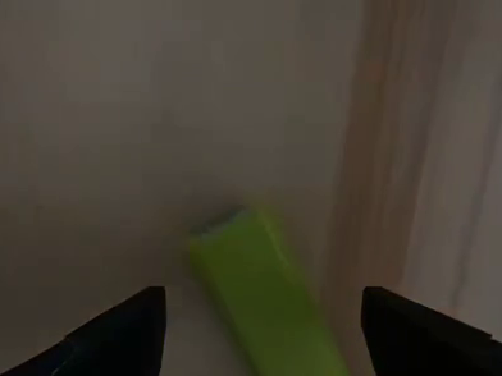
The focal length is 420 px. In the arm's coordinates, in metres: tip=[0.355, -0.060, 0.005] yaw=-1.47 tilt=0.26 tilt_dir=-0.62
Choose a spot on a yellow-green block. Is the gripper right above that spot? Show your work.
Yellow-green block: at (278, 326)
Spot straight below the gripper: (266, 302)
Error right in the image ≈ 0.003 m
Error up in the image ≈ -0.006 m
Image right, in the arm's axes = (cos(yaw), sin(yaw)) = (cos(-1.47), sin(-1.47)) = (0.101, -0.995)
Image up, in the arm's axes = (-sin(yaw), cos(yaw)) = (0.995, 0.101)
Move = error right × image right + error up × image up = 0.003 × (0.101, -0.995) + (-0.006) × (0.995, 0.101) = (-0.006, -0.004) m
Goal = tip + move = (0.355, -0.060) + (-0.006, -0.004) = (0.349, -0.064) m
Distance to move = √((-0.006)² + (-0.004)²) = 0.007 m
Lined up (within 0.02 m)? 0.007 < 0.02, so yes
